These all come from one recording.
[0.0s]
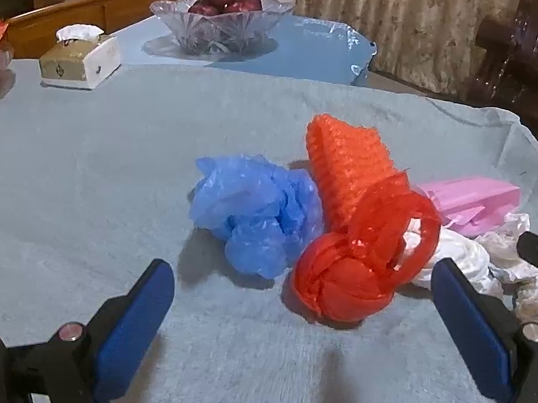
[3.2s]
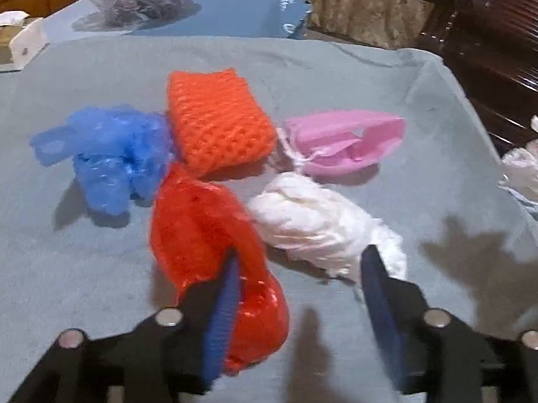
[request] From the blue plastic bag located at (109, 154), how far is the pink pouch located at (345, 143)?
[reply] Best guess: 15.3 centimetres.
